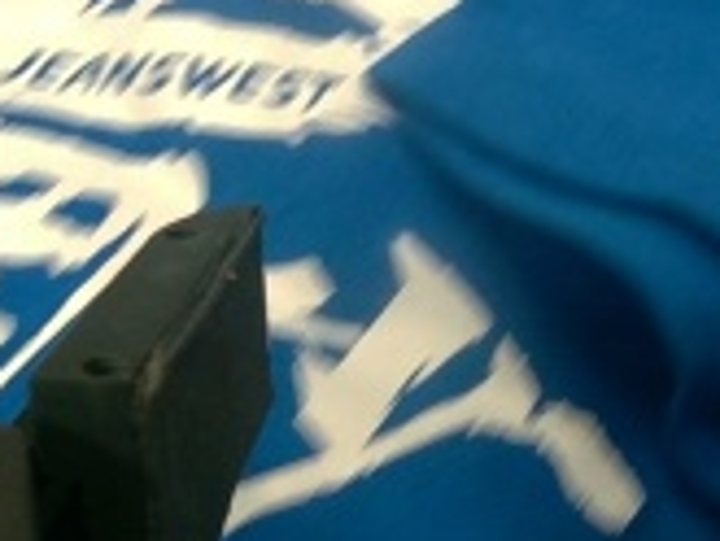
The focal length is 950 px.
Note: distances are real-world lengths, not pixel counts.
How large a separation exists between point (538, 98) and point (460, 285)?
3.8 cm

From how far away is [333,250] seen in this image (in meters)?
0.136

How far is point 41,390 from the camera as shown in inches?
2.74

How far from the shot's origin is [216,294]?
8.5cm

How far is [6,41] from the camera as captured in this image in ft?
0.545

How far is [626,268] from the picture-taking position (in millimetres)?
119

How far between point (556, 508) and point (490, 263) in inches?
1.47

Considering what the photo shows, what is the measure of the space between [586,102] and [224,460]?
0.089 meters

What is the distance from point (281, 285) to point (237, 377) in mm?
41

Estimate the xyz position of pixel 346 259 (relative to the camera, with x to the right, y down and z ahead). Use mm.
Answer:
(-1, -2, 134)

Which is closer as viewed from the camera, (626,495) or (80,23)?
(626,495)

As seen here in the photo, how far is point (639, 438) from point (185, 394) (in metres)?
0.061

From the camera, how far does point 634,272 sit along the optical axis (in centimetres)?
11.8

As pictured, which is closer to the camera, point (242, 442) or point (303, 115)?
point (242, 442)

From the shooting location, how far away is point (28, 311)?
0.140 metres

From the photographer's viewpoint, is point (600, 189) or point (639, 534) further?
point (600, 189)

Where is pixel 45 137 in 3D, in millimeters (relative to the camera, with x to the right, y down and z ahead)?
(-50, -22, 156)

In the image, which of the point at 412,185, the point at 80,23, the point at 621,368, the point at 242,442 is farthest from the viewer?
the point at 80,23

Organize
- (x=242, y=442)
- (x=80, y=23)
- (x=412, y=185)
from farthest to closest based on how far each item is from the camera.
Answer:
(x=80, y=23) → (x=412, y=185) → (x=242, y=442)

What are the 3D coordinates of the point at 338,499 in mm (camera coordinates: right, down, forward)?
(-2, 25, 106)

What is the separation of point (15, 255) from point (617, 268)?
87 millimetres

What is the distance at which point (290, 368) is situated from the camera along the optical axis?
12.1 centimetres

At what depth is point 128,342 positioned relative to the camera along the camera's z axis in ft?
0.244
